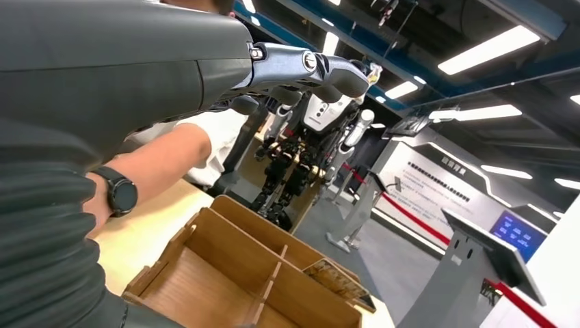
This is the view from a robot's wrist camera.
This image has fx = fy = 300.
What is the depth value of the surface at [278, 145] in centimetres? Format: JSON
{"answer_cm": 216}
